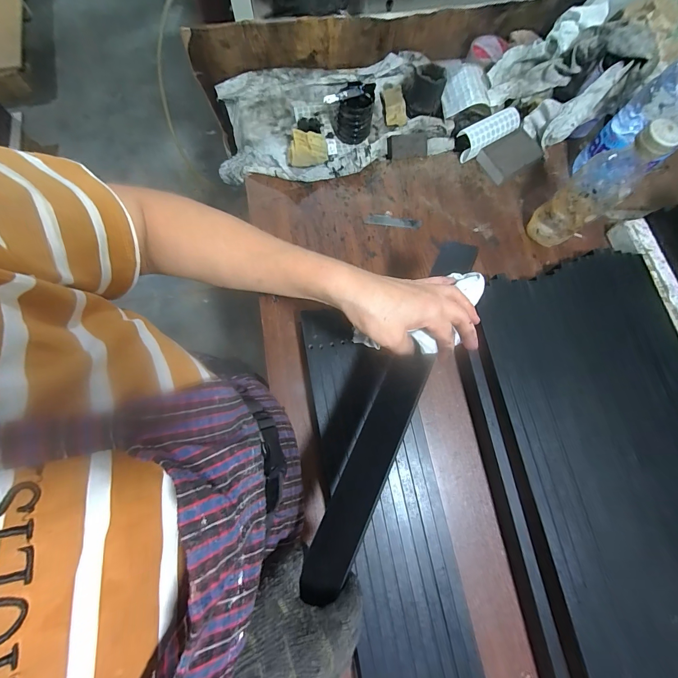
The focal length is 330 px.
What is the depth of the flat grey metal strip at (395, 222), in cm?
57.0
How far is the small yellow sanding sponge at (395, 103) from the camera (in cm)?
62.9
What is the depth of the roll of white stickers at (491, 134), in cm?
59.1
